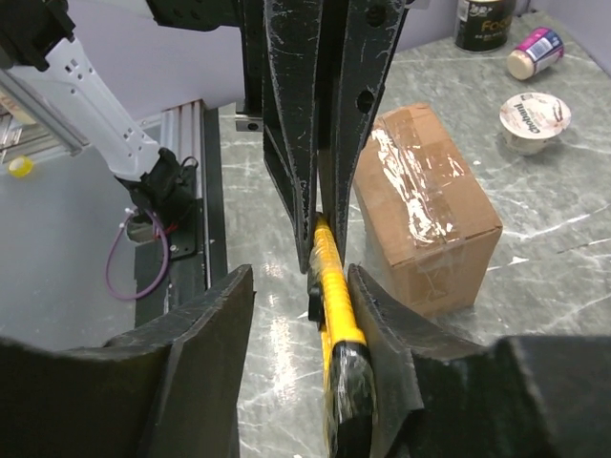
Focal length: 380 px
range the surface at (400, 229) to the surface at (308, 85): 203 mm.
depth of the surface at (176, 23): 254 mm.
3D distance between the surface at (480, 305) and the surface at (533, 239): 126 mm.
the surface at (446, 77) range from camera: 717 mm.
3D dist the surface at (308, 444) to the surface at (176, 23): 460 mm.
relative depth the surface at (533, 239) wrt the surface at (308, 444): 69 mm.
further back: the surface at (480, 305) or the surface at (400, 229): The surface at (480, 305).
